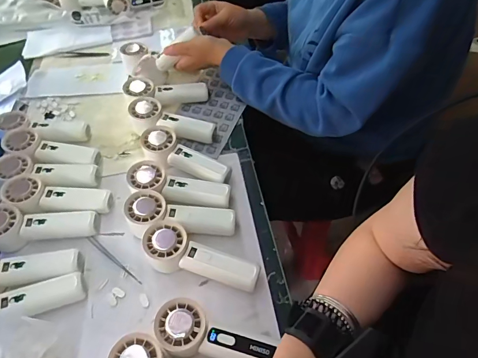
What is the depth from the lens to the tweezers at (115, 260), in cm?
50.3
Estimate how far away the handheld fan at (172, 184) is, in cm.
53.2
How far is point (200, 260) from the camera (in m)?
0.448
